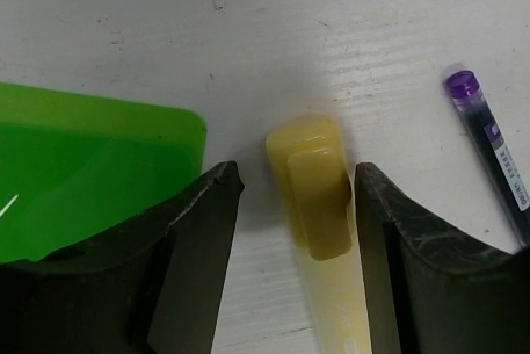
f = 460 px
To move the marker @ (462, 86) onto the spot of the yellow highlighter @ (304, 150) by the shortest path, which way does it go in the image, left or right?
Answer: left
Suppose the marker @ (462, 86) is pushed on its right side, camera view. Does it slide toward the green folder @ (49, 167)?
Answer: yes
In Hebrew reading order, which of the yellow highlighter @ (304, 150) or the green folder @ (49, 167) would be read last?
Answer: the green folder
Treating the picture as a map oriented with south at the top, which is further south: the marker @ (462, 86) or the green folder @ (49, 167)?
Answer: the marker
